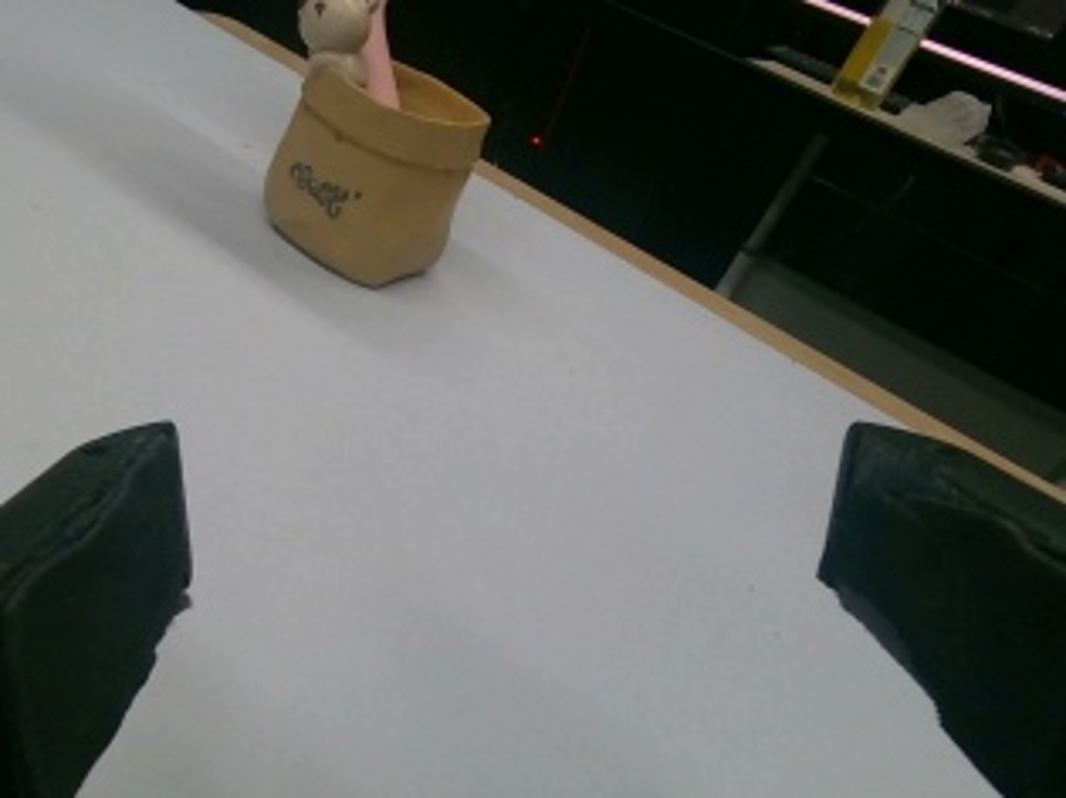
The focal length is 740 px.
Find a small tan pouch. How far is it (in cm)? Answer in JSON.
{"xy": [370, 170], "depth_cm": 29.2}
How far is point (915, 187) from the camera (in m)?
1.484
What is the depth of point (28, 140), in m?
0.327
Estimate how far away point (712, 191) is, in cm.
165.5
